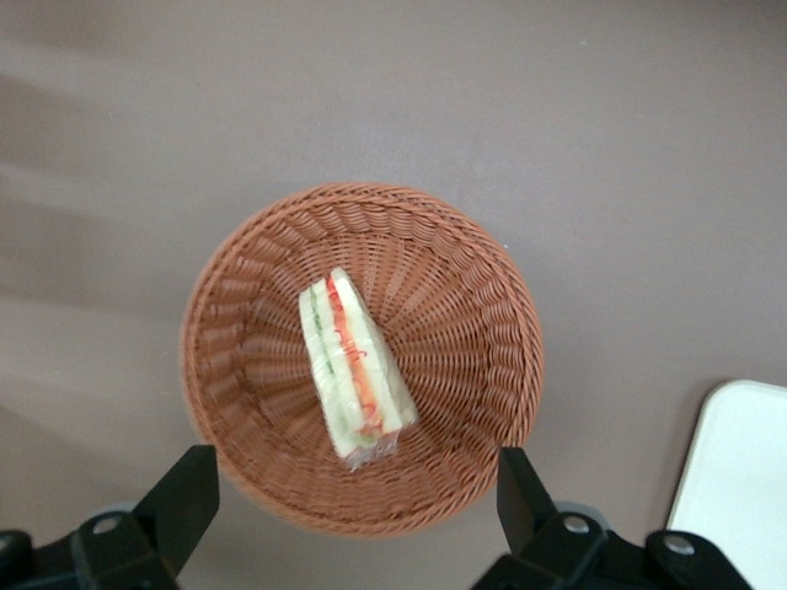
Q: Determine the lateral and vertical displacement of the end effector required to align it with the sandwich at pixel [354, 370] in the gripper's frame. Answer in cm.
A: 1.7cm left, then 2.6cm down.
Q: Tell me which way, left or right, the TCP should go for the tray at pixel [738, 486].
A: Right.
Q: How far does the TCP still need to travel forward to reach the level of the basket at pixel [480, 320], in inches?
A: 10.2in.
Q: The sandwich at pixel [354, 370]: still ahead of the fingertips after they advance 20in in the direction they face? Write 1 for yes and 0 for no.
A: 0
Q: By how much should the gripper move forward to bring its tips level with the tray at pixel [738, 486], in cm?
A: 25.3cm.
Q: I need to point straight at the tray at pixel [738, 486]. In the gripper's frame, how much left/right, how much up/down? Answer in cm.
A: 33.2cm right, then 16.4cm down.
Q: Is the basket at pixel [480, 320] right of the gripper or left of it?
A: Right.
